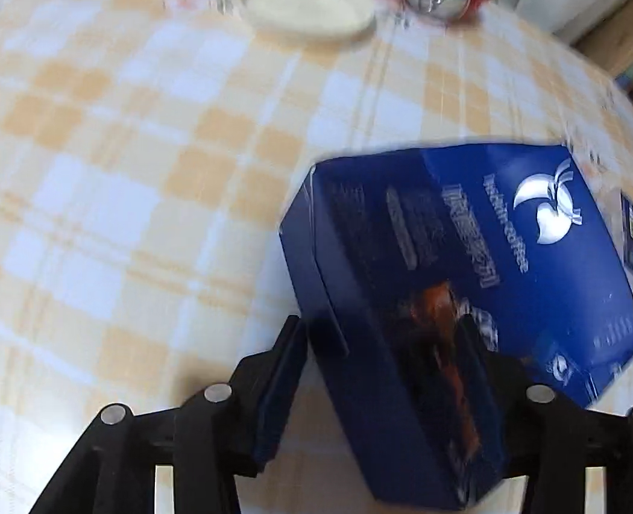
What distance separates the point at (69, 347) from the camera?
Approx. 110 mm.
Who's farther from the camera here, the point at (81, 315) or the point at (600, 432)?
The point at (81, 315).
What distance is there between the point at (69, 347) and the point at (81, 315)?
Approx. 13 mm.
